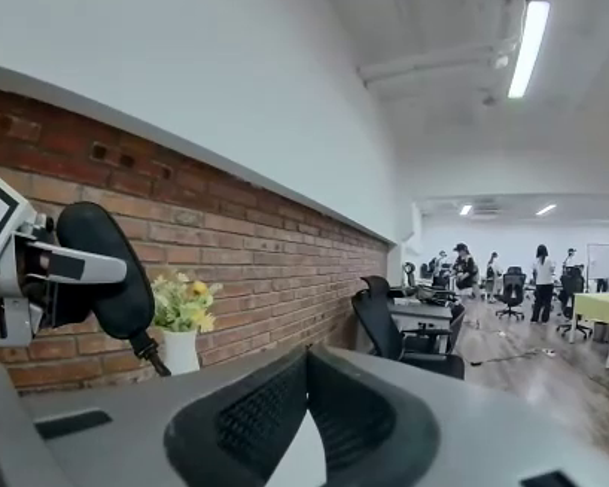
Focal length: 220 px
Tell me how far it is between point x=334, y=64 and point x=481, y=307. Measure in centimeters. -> ~504.9cm
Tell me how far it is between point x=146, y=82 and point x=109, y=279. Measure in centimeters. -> ~47.5cm
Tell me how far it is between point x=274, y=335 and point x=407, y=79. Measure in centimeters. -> ~226.6cm
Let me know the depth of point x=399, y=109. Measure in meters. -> ~2.435m
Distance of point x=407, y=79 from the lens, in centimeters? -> ~163.2cm
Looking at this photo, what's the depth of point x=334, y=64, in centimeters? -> ~121.0cm
